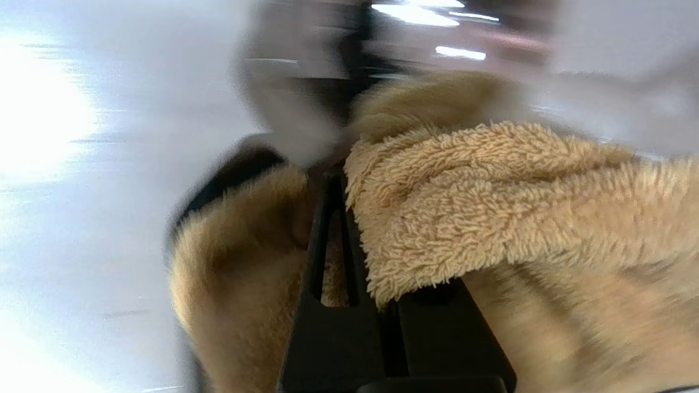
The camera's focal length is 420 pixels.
Report the depth value at pixel 274,109. (in cm) Answer in JSON. -> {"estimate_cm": 12.5}
Report the depth value at pixel 338,157. (in cm) Answer in JSON. -> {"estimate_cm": 11.5}
Report the depth value at pixel 281,215. (in cm) Answer in JSON. -> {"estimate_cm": 11.6}
Report the depth value at pixel 226,223. (in cm) Answer in JSON. -> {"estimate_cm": 10.9}
